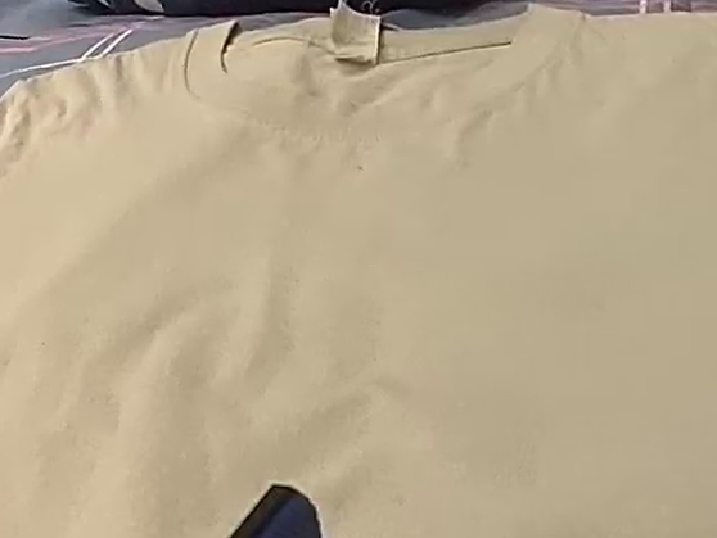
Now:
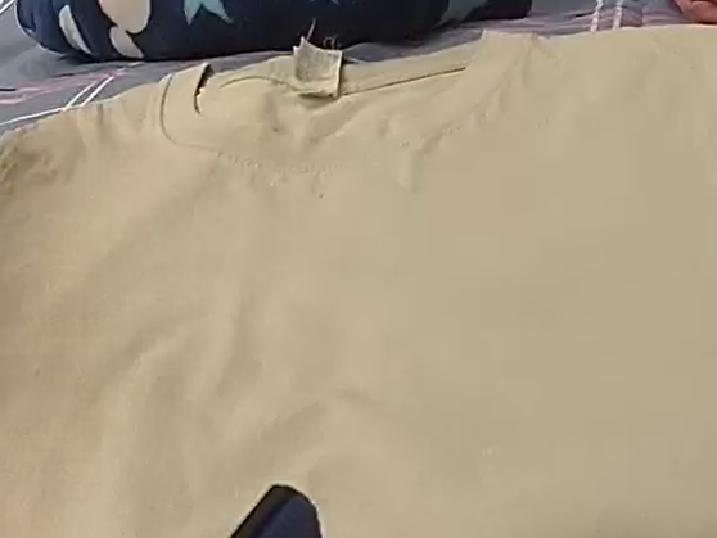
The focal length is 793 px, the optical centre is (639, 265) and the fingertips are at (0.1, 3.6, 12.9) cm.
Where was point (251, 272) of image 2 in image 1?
[281, 245]
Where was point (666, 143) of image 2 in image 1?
out of view
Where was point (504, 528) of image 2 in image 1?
[544, 532]
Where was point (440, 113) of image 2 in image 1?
[486, 88]
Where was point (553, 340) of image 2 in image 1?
[612, 337]
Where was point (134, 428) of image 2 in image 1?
[151, 410]
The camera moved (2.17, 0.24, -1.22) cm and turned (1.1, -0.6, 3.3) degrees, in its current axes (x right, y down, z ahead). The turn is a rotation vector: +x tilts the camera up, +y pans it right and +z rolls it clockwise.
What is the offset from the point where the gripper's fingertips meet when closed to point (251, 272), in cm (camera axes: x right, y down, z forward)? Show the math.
In image 1: (281, 245)
Lens distortion: too large to triangulate
Depth ≈ 25.0 cm
Right of the camera ≈ -13.4 cm
Down from the camera ≈ 0.2 cm
Offset = (right, down, depth) − fingertips = (-13.4, 0.2, 25.0) − (0.1, 3.6, 12.9) = (-13.5, -3.4, 12.1) cm
Would the fingertips close on that exact spot? no
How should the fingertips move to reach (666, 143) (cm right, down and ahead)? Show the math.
In image 1: out of view, so can't triangulate
Depth ≈ 29.4 cm
Right of the camera = (x − centre x) × depth ÷ focal length = (666 − 639) × 29.4 ÷ 793 = 1.0 cm
Down from the camera = (y − centre y) × depth ÷ focal length = (143 − 265) × 29.4 ÷ 793 = -4.5 cm
Offset = (right, down, depth) − fingertips = (1.0, -4.5, 29.4) − (0.1, 3.6, 12.9) = (0.9, -8.1, 16.5) cm
Would the fingertips close on that exact spot? no
